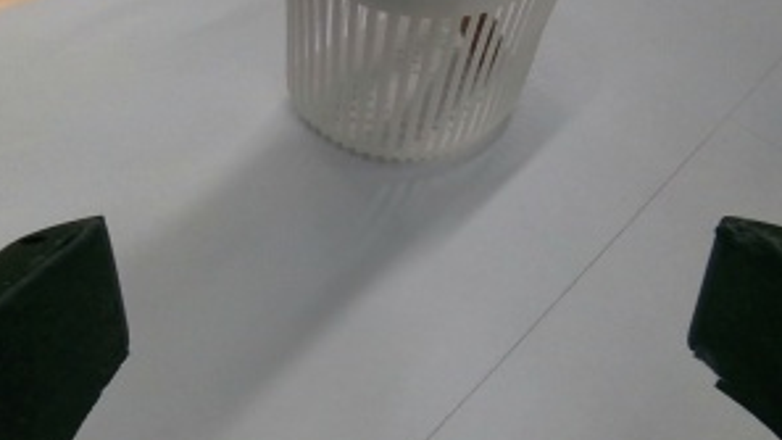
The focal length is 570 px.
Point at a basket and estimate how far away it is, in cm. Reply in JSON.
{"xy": [419, 64], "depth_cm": 21.9}
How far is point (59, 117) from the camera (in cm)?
25.8
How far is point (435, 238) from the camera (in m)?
0.25
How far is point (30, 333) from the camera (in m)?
0.07
